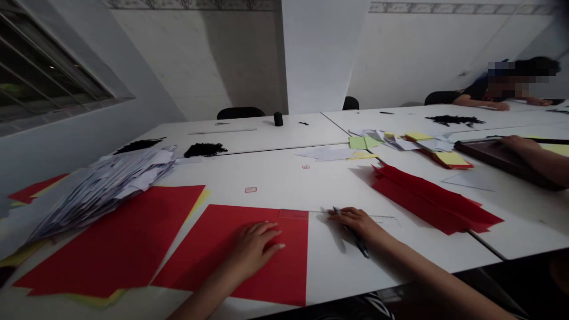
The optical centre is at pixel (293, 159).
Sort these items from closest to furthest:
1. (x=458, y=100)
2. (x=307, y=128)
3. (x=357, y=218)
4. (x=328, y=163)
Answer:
(x=357, y=218) < (x=328, y=163) < (x=307, y=128) < (x=458, y=100)

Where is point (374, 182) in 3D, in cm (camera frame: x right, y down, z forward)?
(27.5, 10.3, 47.6)

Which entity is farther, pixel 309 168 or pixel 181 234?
pixel 309 168

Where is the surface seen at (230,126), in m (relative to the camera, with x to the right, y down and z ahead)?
(-0.423, -0.292, 0.933)

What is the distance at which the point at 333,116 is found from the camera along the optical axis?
3.475 feet

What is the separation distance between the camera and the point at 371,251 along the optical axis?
0.926 feet

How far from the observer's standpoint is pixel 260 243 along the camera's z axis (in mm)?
279

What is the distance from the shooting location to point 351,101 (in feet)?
5.159

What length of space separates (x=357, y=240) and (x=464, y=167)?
0.606 m

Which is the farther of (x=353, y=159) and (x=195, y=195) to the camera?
(x=353, y=159)

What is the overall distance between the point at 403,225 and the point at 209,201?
55.2cm

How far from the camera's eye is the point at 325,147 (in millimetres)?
671

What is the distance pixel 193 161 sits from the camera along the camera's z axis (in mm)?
613

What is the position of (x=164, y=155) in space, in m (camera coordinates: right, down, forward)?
(-0.458, -0.022, 0.498)

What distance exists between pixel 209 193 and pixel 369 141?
29.74 inches

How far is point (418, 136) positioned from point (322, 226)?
2.389 feet

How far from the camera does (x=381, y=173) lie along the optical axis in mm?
492

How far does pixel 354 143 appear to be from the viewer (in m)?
0.706

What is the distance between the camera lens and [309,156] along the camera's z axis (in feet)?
2.067

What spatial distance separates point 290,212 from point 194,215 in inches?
10.54

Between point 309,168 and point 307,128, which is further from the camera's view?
point 307,128

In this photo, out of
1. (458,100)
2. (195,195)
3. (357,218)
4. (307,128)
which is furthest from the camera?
(458,100)

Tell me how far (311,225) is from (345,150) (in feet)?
1.504
